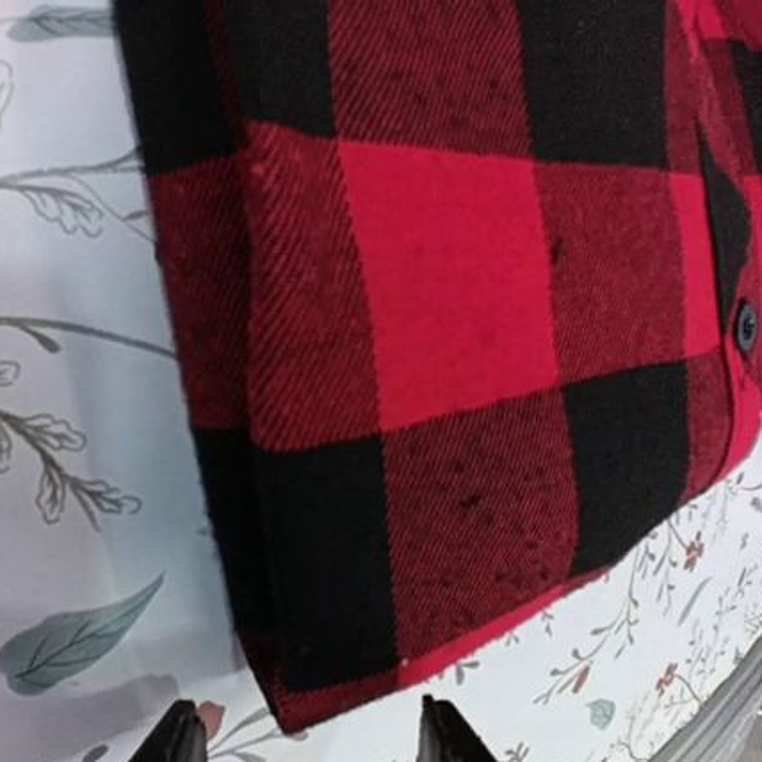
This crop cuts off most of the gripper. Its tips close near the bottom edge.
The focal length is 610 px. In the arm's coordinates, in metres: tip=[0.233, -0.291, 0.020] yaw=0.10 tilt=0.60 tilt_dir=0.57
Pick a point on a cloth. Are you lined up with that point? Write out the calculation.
Cloth: at (485, 244)
Where the gripper would land if it went straight down: (313, 726)
Gap right in the image ≈ 0.027 m
Gap up in the image ≈ 0.078 m
Image right, in the arm's axes = (cos(yaw), sin(yaw)) = (cos(0.10), sin(0.10)) = (0.995, 0.100)
Image up, in the arm's axes = (-sin(yaw), cos(yaw)) = (-0.100, 0.995)
Move = gap right × image right + gap up × image up = 0.027 × (0.995, 0.100) + 0.078 × (-0.100, 0.995) = (0.019, 0.080) m
Target = tip + move = (0.233, -0.291) + (0.019, 0.080) = (0.252, -0.211) m
Distance to move = √(0.019² + 0.080²) = 0.082 m
Lined up (within 0.02 m)? 0.082 ≥ 0.02, so no
